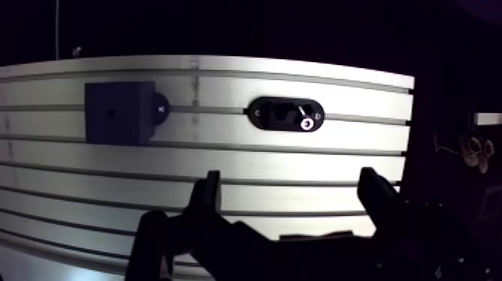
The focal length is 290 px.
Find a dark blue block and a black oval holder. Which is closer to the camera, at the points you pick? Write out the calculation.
Dark blue block: pixel (116, 113), depth: about 31.3 cm
Black oval holder: pixel (286, 114), depth: about 35.4 cm
Depths: 31.3 < 35.4
Closer to the camera: dark blue block
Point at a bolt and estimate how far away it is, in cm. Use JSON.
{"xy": [305, 120], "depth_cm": 34.3}
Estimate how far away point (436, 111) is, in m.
1.37
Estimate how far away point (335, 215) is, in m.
0.43
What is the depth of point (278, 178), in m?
0.41
